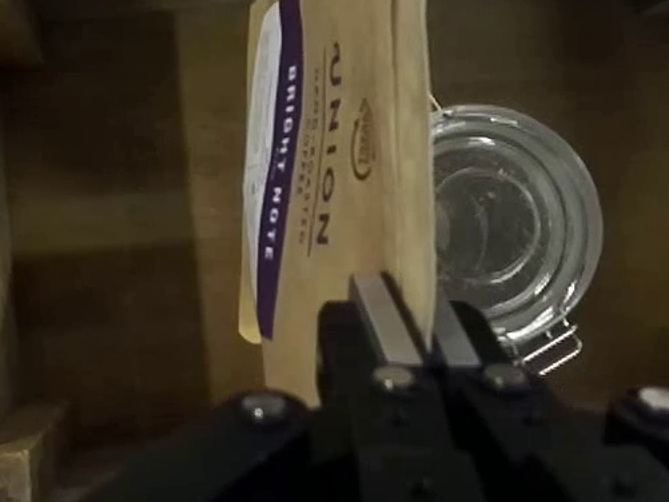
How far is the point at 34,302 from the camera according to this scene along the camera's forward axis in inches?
16.28

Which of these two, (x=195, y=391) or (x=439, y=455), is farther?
(x=195, y=391)

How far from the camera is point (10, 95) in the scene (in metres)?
0.41

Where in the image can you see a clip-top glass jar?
(518, 212)

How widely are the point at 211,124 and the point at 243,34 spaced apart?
4.7 centimetres

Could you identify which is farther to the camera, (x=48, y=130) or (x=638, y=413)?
(x=48, y=130)

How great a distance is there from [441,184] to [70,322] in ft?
0.61

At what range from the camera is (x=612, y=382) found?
0.46 meters

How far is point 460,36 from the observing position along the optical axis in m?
0.45

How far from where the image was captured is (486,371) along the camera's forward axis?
0.14 metres

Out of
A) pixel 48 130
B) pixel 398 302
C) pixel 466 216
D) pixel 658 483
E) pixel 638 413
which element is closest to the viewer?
pixel 658 483

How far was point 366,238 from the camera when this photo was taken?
0.18m

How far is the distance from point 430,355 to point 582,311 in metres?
0.33

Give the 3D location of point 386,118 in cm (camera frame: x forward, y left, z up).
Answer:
(17.2, -0.9, 2.5)

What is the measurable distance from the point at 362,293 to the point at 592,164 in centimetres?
32.8

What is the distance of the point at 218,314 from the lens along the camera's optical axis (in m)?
0.43

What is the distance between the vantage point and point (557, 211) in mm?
353

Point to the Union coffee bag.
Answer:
(346,159)

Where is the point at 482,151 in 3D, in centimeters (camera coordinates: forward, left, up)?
(35.1, -5.4, 3.7)
